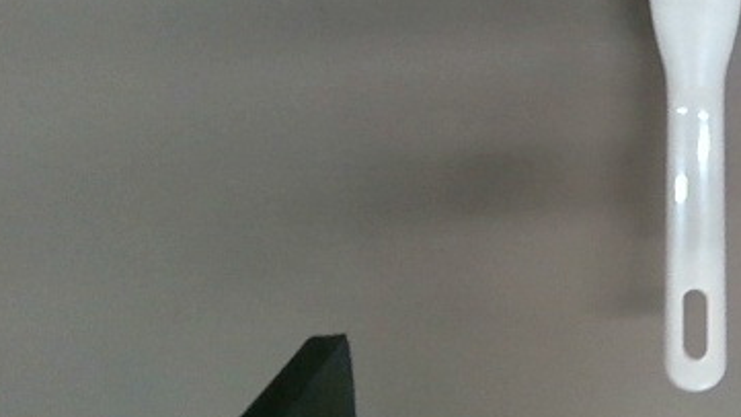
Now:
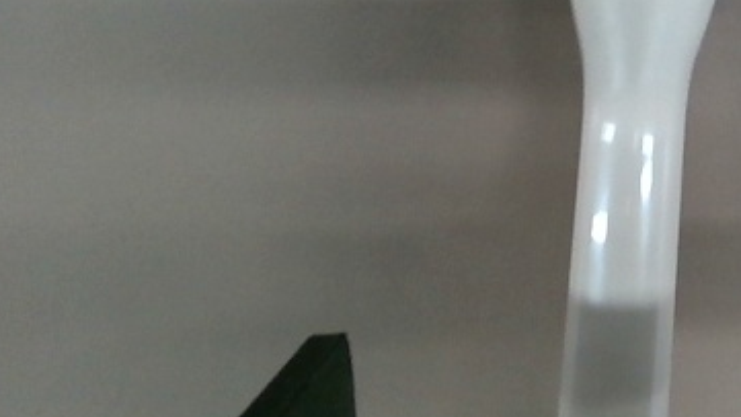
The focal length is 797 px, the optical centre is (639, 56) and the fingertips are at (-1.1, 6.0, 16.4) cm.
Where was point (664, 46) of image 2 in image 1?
[710, 50]
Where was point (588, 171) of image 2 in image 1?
[671, 143]
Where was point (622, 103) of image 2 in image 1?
[687, 93]
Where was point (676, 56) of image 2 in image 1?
[718, 59]
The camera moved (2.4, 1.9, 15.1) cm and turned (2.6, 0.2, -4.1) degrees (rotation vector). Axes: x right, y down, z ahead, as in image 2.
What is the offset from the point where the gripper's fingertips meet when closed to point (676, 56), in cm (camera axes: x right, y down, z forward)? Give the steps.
Same point in image 1: (718, 59)
Lens distortion: small
Corrected for the turn = (718, 59) rotated by (-2.6, -0.2, 4.1) degrees = (714, 101)
Shift in y = 101 − 56 = 45 px
Pixels from centre = 101 − 56 = 45 px
Depth = (focal length × move down − pixels from centre × move ahead) / shift = (797 × 1.9 − 45 × 15.1) / 45 = (1514.3 − 679.5) / 45 = 834.8 / 45 = 18.6 cm
Right of the camera = (x − centre x) × depth / focal length = (676 − 639) × 18.6 / 797 = 0.9 cm
Down from the camera = (y − centre y) × depth / focal length = (56 − 56) × 18.6 / 797 = 0.0 cm
Offset = (right, down, depth) − fingertips = (0.9, 0.0, 18.6) − (-1.1, 6.0, 16.4) = (2.0, -6.0, 2.2) cm
Between the fingers? no
